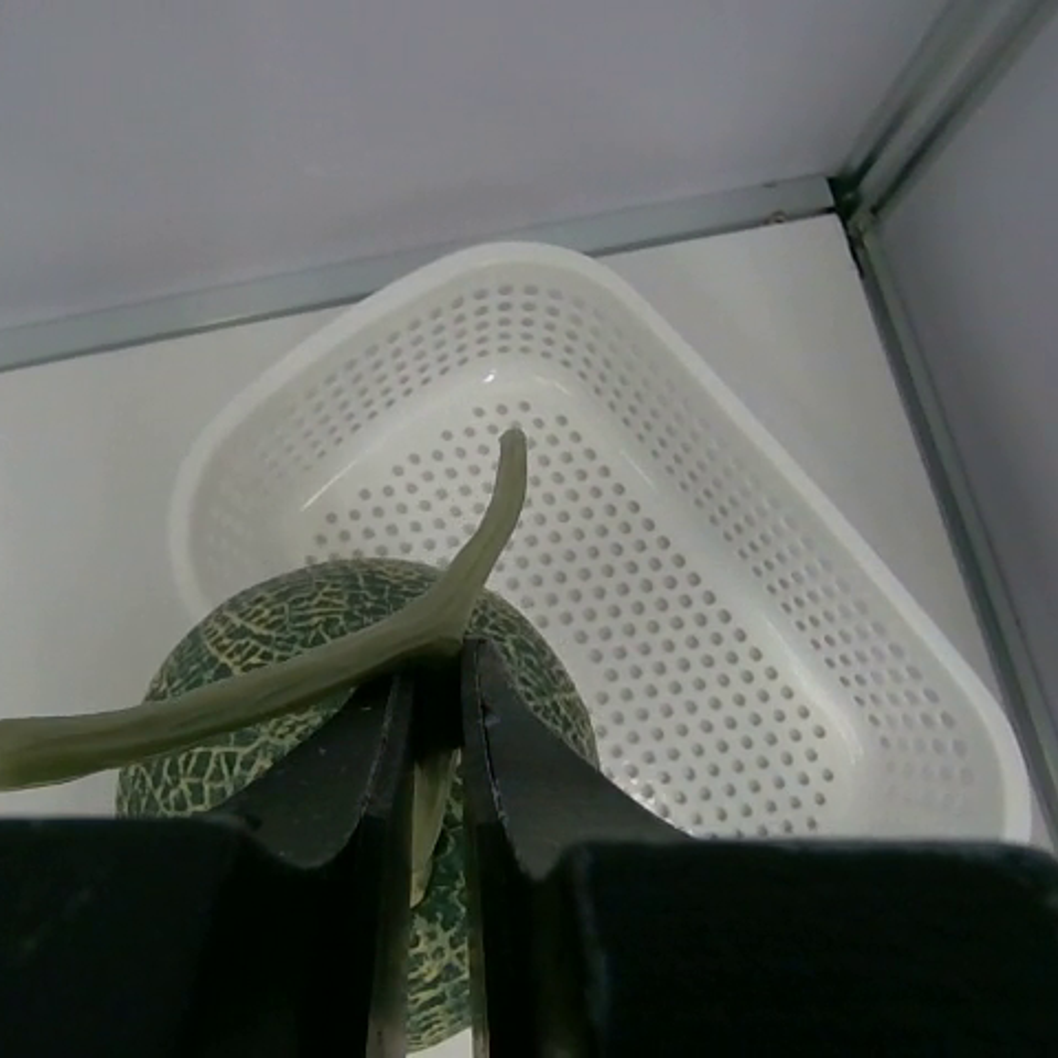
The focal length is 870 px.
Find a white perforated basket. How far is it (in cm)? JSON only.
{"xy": [774, 693], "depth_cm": 42.5}
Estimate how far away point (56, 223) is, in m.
0.408
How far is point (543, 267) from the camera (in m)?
0.389
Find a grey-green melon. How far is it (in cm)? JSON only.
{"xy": [309, 607], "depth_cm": 18.5}
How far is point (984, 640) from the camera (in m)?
0.442
